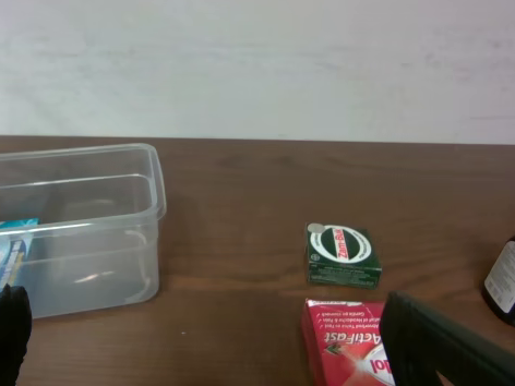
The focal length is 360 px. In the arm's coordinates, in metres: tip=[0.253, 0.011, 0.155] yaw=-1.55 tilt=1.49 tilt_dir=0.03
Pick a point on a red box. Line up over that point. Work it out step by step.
Red box: at (347, 359)
Going straight down, the gripper lands: below the picture
Offset right in the picture ≈ 0.085 m
Offset up in the picture ≈ 0.077 m
Picture right, in the arm's axes = (cos(yaw), sin(yaw)) = (cos(-1.55), sin(-1.55)) = (0.021, -1.000)
Picture up, in the arm's axes = (-sin(yaw), cos(yaw)) = (1.000, 0.021)
Move = offset right × picture right + offset up × picture up = 0.085 × (0.021, -1.000) + 0.077 × (1.000, 0.021) = (0.079, -0.083) m
Goal = tip + move = (0.253, 0.011) + (0.079, -0.083) = (0.332, -0.072) m
Length of the move = √(0.079² + (-0.083)²) = 0.115 m
Lined up to begin with (within 0.02 m)? 0.115 ≥ 0.02, so no
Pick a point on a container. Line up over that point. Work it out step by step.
Container: at (88, 189)
Going straight down, the gripper lands: below the picture
Offset right in the picture ≈ -0.107 m
Offset up in the picture ≈ 0.204 m
Picture right, in the arm's axes = (cos(yaw), sin(yaw)) = (cos(-1.55), sin(-1.55)) = (0.021, -1.000)
Picture up, in the arm's axes = (-sin(yaw), cos(yaw)) = (1.000, 0.021)
Move = offset right × picture right + offset up × picture up = -0.107 × (0.021, -1.000) + 0.204 × (1.000, 0.021) = (0.202, 0.111) m
Goal = tip + move = (0.253, 0.011) + (0.202, 0.111) = (0.455, 0.122) m
Length of the move = √(0.202² + 0.111²) = 0.230 m
Lined up to begin with (within 0.02 m)? 0.230 ≥ 0.02, so no
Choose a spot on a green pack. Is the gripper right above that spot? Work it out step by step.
Green pack: at (343, 260)
Going straight down, the gripper lands: below the picture
Offset right in the picture ≈ 0.116 m
Offset up in the picture ≈ 0.180 m
Picture right, in the arm's axes = (cos(yaw), sin(yaw)) = (cos(-1.55), sin(-1.55)) = (0.021, -1.000)
Picture up, in the arm's axes = (-sin(yaw), cos(yaw)) = (1.000, 0.021)
Move = offset right × picture right + offset up × picture up = 0.116 × (0.021, -1.000) + 0.180 × (1.000, 0.021) = (0.182, -0.112) m
Goal = tip + move = (0.253, 0.011) + (0.182, -0.112) = (0.435, -0.101) m
Length of the move = √(0.182² + (-0.112)²) = 0.214 m
Lined up (within 0.02 m)? 0.214 ≥ 0.02, so no
